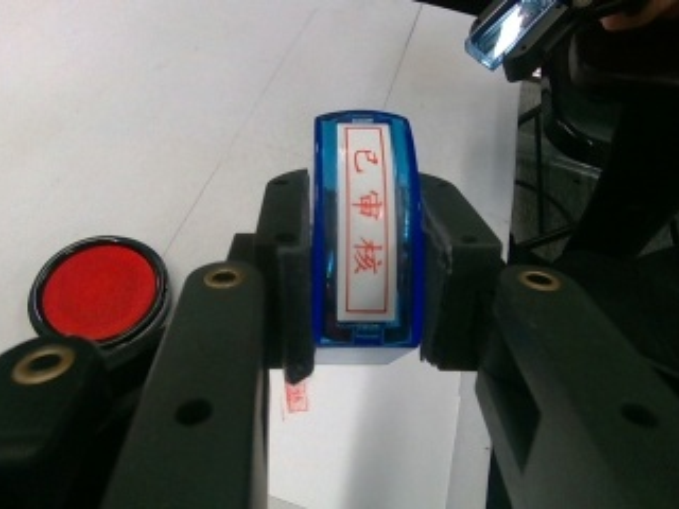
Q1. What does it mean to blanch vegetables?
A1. Boil briefly, then cool quickly

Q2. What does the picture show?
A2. A black gripper holds a blue stamp with a red-lettered label above a white table, with a red ink pad to the left.

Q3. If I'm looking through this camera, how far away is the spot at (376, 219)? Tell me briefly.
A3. Roughly 0.101 meters.

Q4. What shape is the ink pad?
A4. Round

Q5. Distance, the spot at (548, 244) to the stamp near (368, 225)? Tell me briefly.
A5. Somewhere around 0.988 meters.

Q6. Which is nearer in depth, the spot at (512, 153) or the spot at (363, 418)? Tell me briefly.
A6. The spot at (363, 418) sits closer.

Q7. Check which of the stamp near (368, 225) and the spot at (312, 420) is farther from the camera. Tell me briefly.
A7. Farther: the spot at (312, 420)

